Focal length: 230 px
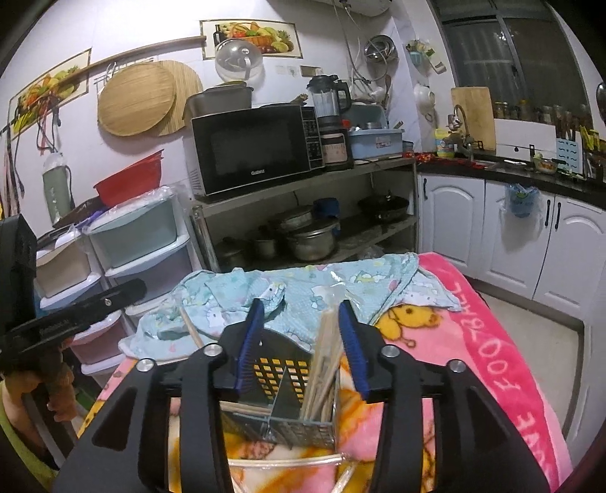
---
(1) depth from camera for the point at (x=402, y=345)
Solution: ~13.5 inches
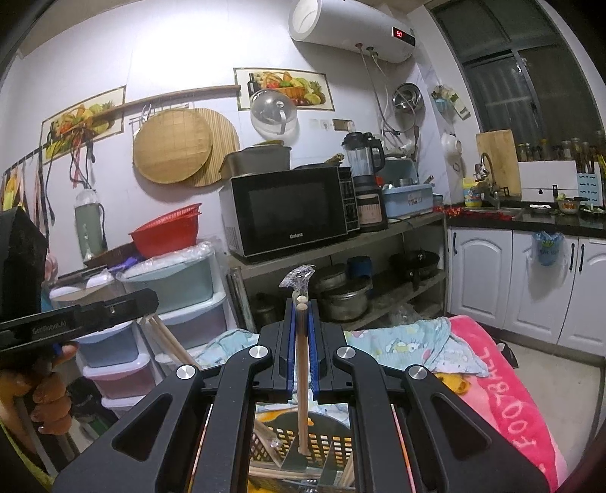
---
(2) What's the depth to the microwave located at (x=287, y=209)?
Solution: ~30.1 inches
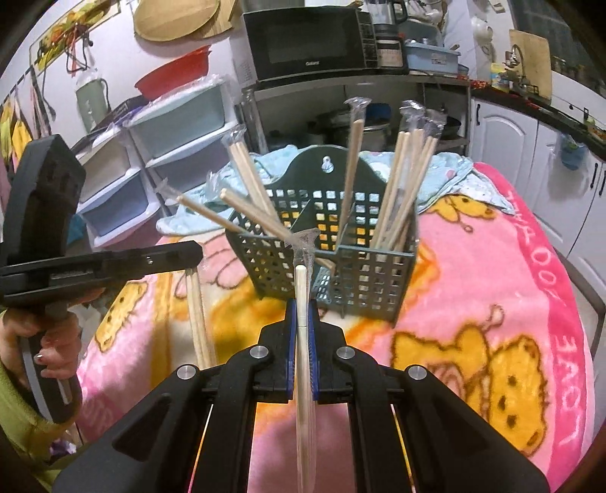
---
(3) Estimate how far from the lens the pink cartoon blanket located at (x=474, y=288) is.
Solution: ~9.1 inches
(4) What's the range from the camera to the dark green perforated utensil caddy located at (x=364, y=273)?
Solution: ~7.7 inches
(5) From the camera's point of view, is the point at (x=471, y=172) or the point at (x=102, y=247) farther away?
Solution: the point at (x=102, y=247)
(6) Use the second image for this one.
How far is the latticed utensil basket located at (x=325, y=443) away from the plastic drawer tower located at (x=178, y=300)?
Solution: ~24.9 inches
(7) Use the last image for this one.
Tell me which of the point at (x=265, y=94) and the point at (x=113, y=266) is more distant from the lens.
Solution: the point at (x=265, y=94)
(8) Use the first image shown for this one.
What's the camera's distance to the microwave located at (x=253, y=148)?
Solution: ~27.7 inches
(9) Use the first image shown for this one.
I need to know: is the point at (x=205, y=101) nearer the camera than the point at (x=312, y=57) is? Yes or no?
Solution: yes
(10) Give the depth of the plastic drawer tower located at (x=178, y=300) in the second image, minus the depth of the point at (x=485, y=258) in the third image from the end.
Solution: -12.6 inches
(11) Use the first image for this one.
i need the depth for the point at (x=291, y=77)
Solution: ~41.2 inches
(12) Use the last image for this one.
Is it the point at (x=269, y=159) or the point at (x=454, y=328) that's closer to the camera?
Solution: the point at (x=454, y=328)
